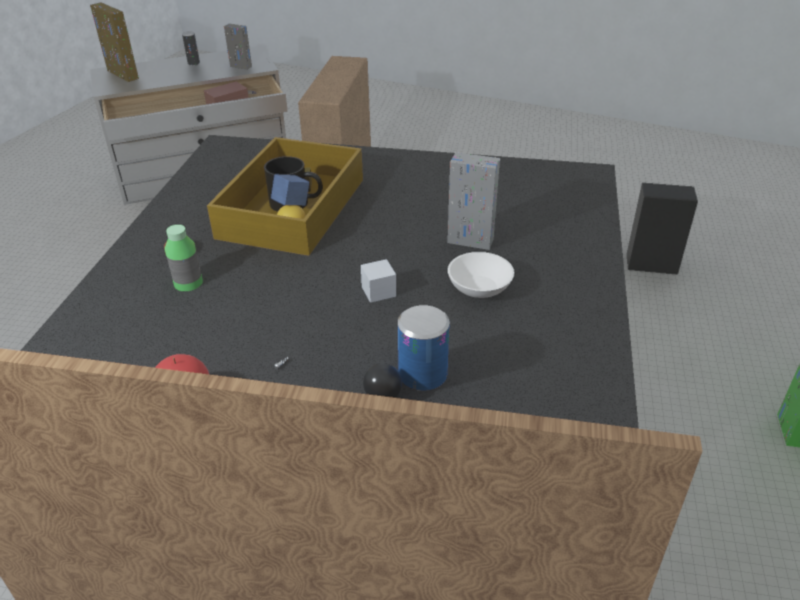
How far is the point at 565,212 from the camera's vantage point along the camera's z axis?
148.1cm

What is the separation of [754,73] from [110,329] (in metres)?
3.29

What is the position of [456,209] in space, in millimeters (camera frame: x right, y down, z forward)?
(104, -166, 1348)

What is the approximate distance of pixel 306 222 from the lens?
4.368 ft

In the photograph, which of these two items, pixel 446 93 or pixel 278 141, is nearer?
pixel 278 141

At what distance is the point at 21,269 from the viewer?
283.8cm

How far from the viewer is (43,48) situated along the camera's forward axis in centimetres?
378.3

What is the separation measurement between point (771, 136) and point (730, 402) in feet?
6.29

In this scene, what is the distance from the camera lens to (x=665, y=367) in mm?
2366

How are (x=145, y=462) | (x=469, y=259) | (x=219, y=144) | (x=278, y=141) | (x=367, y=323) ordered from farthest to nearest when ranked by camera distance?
(x=219, y=144), (x=278, y=141), (x=469, y=259), (x=367, y=323), (x=145, y=462)

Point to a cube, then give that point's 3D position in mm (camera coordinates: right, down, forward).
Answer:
[290,190], at (-206, -206, 1381)

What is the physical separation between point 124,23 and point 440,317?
8.025 feet

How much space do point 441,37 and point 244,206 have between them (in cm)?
283.3

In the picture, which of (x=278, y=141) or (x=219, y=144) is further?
(x=219, y=144)

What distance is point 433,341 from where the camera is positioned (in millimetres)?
1029

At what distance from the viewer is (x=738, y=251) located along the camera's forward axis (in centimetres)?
287.4

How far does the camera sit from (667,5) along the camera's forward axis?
3.44 metres

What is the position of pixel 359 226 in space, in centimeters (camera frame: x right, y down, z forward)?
(-8.0, -14.5, 145.0)

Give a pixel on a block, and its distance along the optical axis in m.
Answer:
[378,280], 1.237 m
